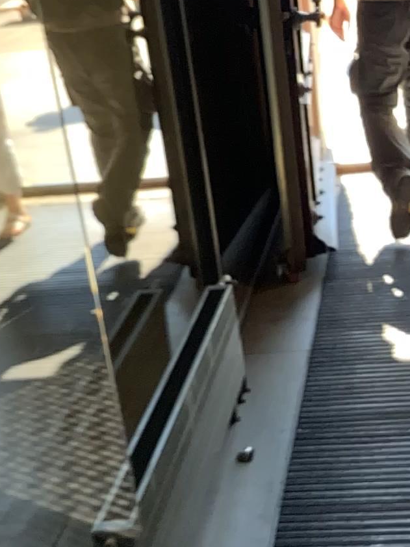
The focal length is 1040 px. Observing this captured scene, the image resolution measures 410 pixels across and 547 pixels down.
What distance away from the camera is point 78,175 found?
13.4 feet

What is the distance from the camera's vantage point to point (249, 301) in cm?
379

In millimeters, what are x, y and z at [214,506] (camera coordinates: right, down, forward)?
(25, 579, 2598)

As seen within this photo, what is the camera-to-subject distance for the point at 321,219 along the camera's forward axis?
4.03 meters

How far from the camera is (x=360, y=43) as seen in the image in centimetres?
408

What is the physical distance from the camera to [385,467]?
2.66 metres

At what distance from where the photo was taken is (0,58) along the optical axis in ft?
12.9

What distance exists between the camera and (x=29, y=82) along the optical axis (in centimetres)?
395

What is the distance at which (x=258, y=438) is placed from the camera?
2.86m

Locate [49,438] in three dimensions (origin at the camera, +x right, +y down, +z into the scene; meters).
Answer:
(-0.45, 0.48, 3.11)

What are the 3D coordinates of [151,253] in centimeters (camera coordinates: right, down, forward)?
(-21, -8, 413)

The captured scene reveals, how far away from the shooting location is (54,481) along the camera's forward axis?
2866mm
